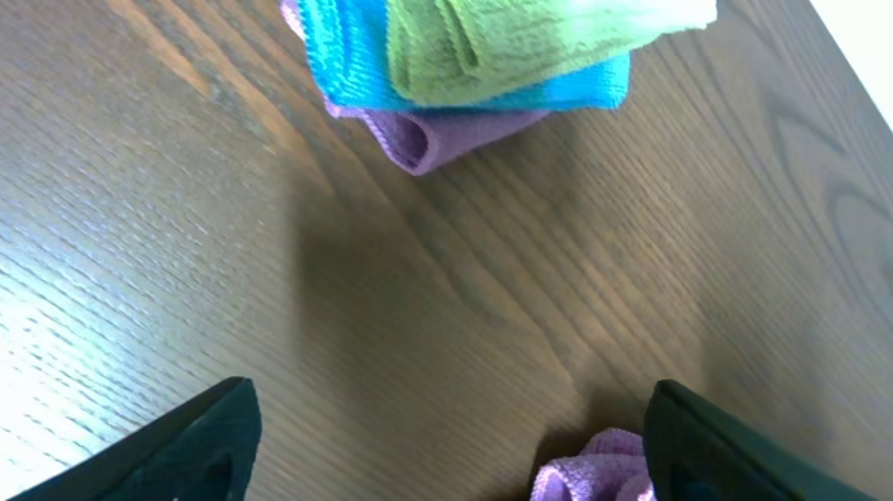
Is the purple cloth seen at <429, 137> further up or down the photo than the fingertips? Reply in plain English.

In the photo, the purple cloth seen at <429, 137> appears further up.

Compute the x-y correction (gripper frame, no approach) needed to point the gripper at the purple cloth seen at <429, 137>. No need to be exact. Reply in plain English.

It's 1 centimetre left and 2 centimetres up.

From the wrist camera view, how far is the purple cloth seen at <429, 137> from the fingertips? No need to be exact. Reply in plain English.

I estimate 12 centimetres.

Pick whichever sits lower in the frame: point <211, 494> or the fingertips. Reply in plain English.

Point <211, 494> is lower in the frame.

